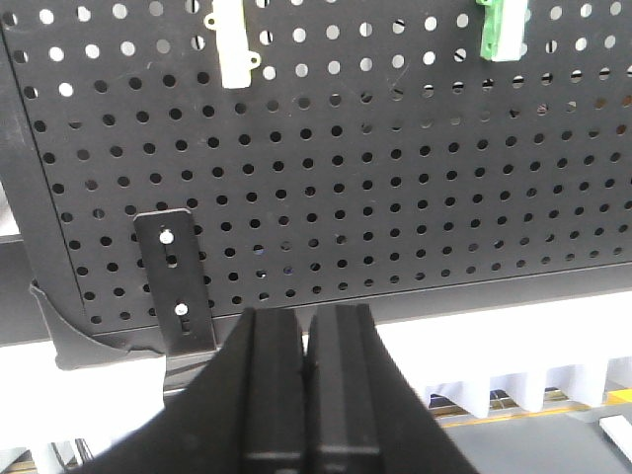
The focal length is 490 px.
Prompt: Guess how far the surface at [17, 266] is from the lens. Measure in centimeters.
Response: 27.9 cm

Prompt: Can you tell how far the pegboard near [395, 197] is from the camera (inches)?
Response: 10.8 in

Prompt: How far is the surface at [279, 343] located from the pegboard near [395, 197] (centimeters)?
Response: 19.1 cm

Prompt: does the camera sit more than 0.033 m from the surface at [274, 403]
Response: yes

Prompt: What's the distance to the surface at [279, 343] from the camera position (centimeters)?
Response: 9.4 cm

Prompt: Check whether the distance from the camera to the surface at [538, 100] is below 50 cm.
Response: yes

